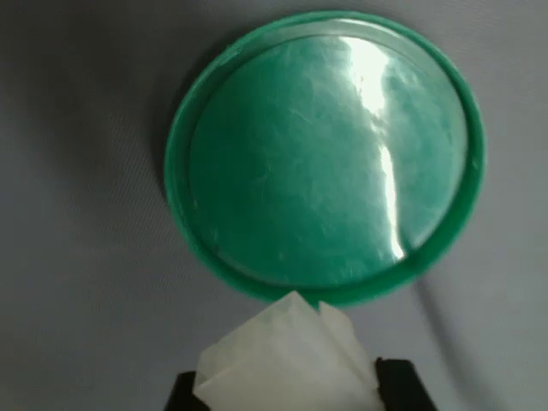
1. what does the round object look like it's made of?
it looks like it's made of plastic.
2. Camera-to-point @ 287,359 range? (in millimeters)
Depth: 89 mm.
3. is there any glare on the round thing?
yes, on its right side
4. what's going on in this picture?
a shiny round green object that looks like a lid sits on a grey surface, with a whitish gripper tip and some dark parts at the bottom edge.
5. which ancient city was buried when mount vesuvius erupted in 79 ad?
pompeii was buried, along with nearby towns like herculaneum.
